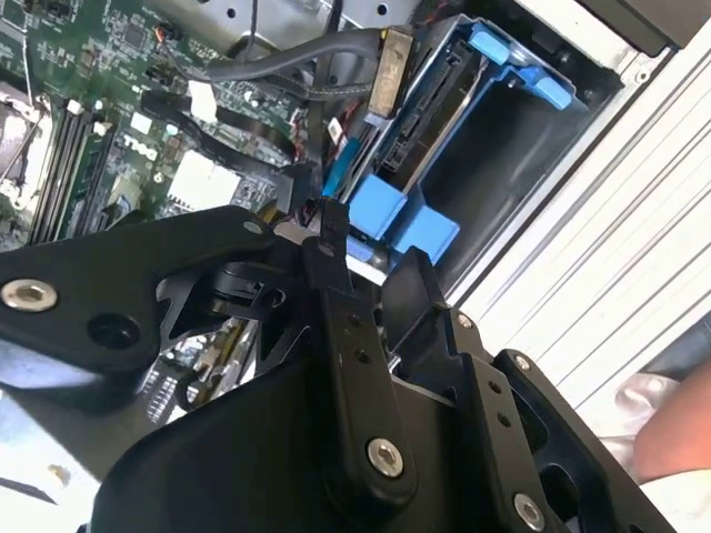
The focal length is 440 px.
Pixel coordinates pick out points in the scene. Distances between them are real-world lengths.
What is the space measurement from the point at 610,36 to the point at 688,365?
62.8 cm

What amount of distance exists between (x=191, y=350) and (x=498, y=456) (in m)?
0.379

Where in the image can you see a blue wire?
[339,167]

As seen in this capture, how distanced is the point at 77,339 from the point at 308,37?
29.6cm

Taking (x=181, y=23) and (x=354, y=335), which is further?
(x=181, y=23)

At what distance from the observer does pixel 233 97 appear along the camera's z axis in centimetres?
31.3

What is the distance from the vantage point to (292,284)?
105mm

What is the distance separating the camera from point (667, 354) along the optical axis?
612mm

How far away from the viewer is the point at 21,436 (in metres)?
0.060

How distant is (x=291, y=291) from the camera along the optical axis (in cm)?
10.6

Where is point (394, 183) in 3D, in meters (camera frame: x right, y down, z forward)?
(0.019, -0.038, 0.205)

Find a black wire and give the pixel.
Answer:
[239,121]

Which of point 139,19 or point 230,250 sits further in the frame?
point 139,19

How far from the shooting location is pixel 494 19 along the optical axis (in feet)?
0.572

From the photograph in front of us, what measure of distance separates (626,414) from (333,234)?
0.663 meters

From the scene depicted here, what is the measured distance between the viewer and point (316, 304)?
0.093 meters

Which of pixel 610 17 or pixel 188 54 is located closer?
pixel 610 17

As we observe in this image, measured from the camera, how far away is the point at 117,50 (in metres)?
0.302

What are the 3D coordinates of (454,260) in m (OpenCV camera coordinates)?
(0.053, -0.003, 0.231)
